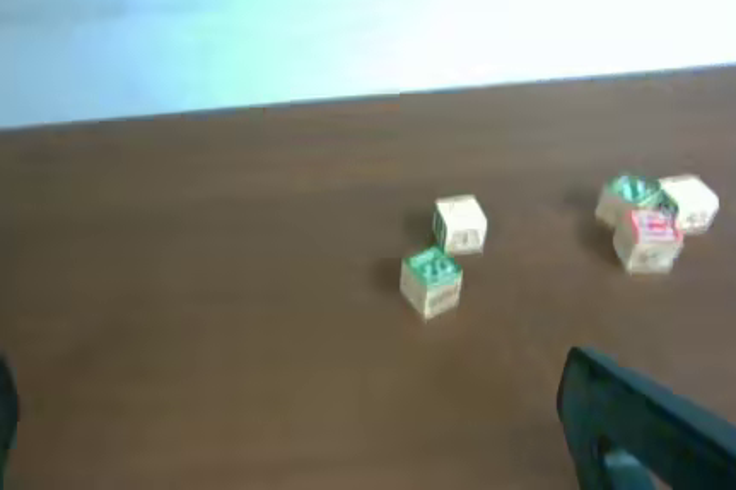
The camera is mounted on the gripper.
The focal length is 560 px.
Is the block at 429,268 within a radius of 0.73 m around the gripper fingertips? yes
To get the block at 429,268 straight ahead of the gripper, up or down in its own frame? down
